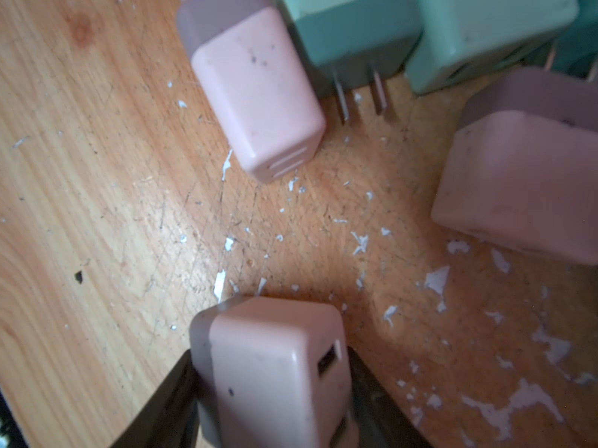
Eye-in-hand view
The estimated depth of point (216, 248) from the camera is 10.4 cm.
In camera coordinates, point (354, 344) has a depth of 10.5 cm.
In camera coordinates, point (556, 299) has a depth of 10.7 cm.
Of point (550, 180) and point (141, 358), the more distant from the viewpoint is point (141, 358).
The z-distance from the camera to point (100, 369) is 10.2 cm.
The photo places point (112, 31) at a depth of 10.1 cm.
